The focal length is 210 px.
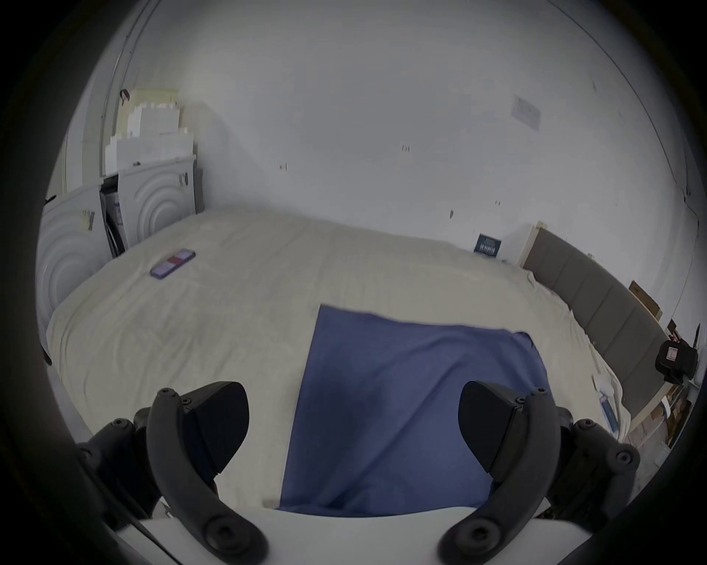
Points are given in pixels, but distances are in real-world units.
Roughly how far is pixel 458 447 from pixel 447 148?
1.221m

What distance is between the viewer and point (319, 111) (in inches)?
33.27

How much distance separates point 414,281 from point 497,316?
1.010 feet

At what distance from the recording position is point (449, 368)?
0.388 metres

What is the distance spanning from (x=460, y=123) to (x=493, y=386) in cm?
125.7

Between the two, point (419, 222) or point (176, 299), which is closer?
point (176, 299)

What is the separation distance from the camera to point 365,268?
686 millimetres

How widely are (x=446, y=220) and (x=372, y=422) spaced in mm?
1121

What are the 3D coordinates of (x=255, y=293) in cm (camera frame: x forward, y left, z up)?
(48.3, 24.6, -2.6)

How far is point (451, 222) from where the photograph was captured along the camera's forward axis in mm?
1099

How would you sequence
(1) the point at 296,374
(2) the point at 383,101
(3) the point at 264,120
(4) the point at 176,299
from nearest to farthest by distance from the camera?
(1) the point at 296,374 < (4) the point at 176,299 < (2) the point at 383,101 < (3) the point at 264,120

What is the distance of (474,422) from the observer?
0.226ft

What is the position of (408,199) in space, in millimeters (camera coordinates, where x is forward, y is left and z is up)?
(1063, -300, 457)

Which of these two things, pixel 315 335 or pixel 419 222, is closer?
pixel 315 335

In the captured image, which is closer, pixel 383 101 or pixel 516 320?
pixel 516 320

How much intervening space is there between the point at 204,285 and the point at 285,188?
83.4 centimetres

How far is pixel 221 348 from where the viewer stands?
33.4 cm

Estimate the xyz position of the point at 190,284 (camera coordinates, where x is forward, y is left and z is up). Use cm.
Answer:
(45.5, 44.5, -0.5)

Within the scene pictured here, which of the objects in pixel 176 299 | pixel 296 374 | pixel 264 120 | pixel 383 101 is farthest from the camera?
pixel 264 120

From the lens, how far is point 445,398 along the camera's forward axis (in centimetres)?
32.9

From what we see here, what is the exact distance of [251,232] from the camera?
2.590 ft

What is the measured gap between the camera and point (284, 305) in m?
0.470

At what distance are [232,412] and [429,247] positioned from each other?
106.2cm
